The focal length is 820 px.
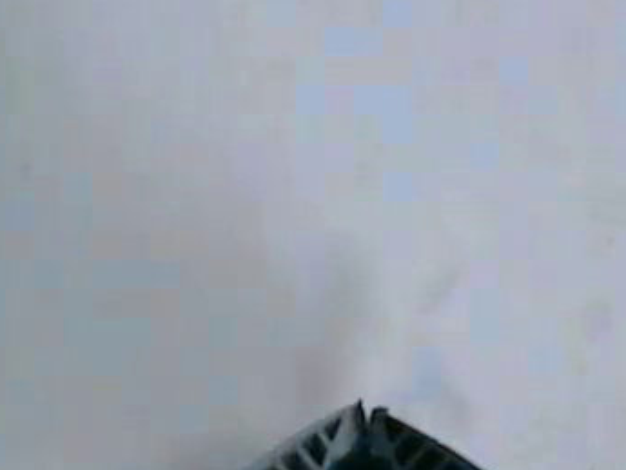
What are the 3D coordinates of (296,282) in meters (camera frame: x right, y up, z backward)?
(-0.003, -0.009, -0.149)

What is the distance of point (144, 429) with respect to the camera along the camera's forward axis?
5.90 inches

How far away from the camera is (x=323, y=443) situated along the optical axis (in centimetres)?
11.6

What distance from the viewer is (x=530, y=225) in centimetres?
14.5

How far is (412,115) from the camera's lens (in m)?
0.15

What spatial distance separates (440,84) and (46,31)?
0.07 m

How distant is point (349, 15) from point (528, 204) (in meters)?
0.05

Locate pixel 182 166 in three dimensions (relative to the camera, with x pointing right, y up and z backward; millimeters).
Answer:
(-23, 12, -153)

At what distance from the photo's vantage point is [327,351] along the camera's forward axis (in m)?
0.15

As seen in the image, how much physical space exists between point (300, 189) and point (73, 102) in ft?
0.14

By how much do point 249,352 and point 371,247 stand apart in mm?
29

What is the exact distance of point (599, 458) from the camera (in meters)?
0.14

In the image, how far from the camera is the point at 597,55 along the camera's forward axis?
0.15 metres

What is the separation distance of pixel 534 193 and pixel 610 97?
0.073 feet

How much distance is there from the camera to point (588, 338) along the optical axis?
143 mm

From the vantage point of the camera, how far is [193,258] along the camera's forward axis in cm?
15.2

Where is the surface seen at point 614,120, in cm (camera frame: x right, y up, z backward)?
(5.4, 2.1, -14.5)
